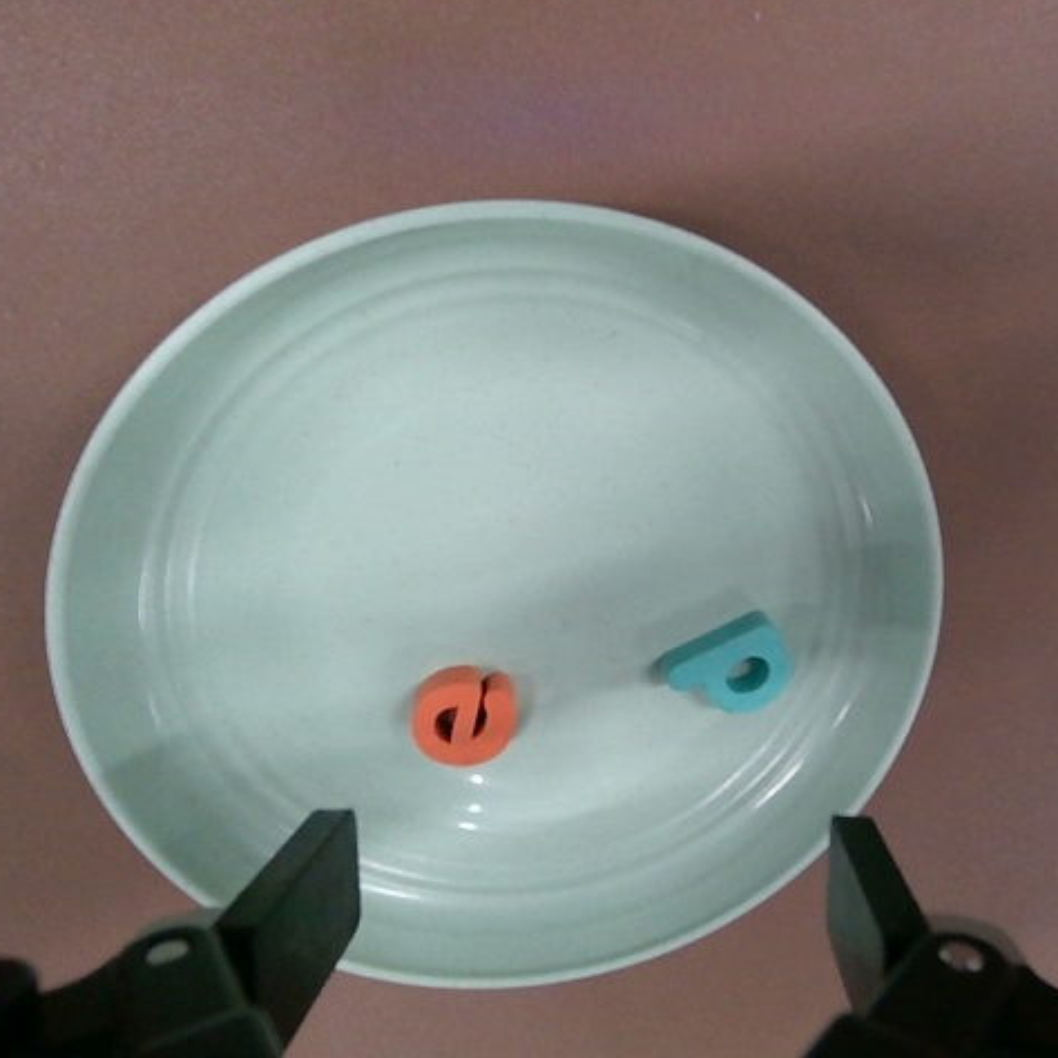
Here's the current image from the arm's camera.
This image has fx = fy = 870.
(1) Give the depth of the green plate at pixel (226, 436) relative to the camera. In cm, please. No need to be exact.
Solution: 18 cm, roughly.
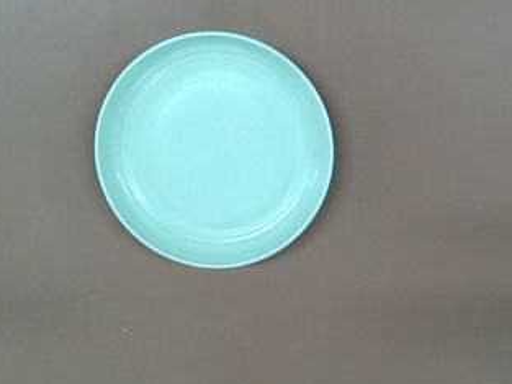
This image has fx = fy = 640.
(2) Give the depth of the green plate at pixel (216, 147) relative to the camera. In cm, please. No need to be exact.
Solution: 55 cm, roughly.
